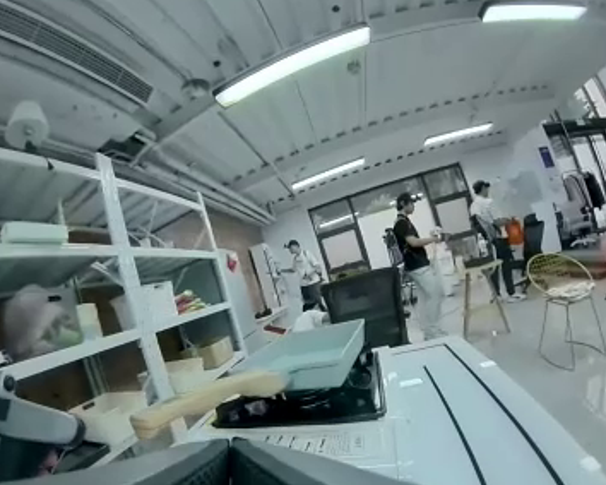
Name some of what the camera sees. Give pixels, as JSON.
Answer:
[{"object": "pan", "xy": [310, 353]}]

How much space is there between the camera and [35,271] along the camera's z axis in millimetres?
749

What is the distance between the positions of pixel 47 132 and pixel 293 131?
299.5 centimetres

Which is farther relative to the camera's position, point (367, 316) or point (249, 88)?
point (249, 88)

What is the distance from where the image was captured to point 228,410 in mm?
274

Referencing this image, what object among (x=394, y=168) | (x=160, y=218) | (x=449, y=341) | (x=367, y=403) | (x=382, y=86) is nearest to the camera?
(x=367, y=403)

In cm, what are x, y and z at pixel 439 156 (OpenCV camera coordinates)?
(278.6, -180.1, 536.4)

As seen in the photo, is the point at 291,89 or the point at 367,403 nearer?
the point at 367,403

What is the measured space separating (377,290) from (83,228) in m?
2.025

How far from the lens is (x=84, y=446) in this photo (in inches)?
20.90

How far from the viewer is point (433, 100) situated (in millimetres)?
3699

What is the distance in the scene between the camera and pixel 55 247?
2.404 ft

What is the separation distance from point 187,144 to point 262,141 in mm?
1044

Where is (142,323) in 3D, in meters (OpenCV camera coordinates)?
(-0.759, 0.363, 1.033)

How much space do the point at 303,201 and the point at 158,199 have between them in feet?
13.774

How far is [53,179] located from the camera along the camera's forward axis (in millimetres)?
896

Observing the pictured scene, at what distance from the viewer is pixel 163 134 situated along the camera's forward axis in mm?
2206

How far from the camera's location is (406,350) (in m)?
0.608
